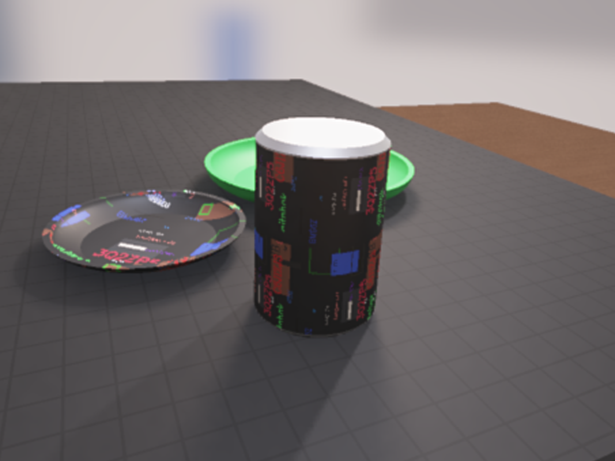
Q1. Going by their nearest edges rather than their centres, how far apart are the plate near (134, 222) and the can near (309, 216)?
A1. 3.7cm

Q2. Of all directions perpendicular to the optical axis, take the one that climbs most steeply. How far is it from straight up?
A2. 25 degrees

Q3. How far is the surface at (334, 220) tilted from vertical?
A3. 0 degrees

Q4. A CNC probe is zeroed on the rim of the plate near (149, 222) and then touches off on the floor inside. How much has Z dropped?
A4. 1.3cm

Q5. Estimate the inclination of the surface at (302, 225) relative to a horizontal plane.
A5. 90 degrees

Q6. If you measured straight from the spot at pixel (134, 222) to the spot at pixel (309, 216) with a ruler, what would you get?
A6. 20.9cm

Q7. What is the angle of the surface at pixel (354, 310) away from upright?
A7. 0 degrees

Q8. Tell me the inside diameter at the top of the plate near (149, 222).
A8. 13.1cm

